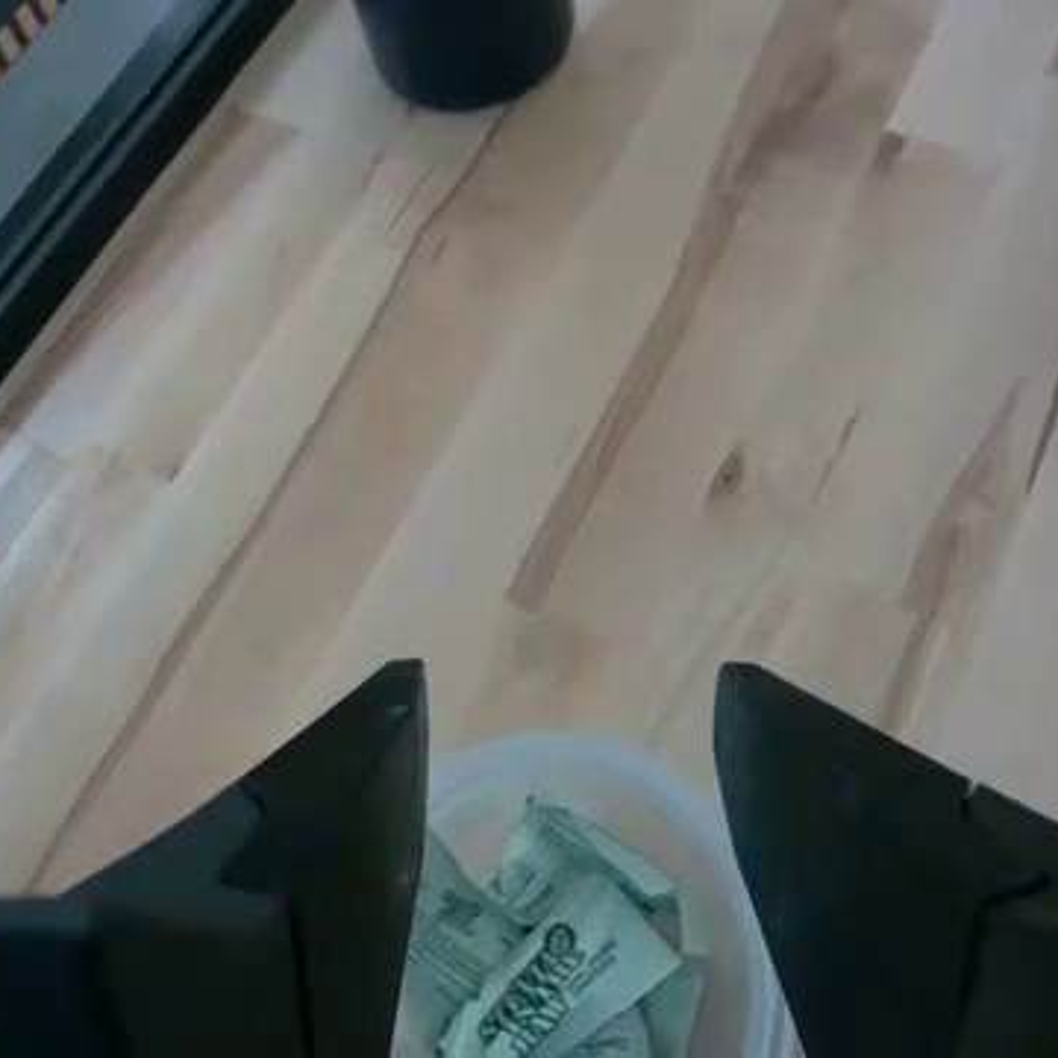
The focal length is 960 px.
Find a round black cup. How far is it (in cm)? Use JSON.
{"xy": [462, 48], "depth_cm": 36.5}
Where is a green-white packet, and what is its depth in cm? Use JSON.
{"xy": [592, 959], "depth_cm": 22.6}
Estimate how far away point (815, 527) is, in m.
0.294
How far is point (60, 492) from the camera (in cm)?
35.3
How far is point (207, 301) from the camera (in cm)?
37.6
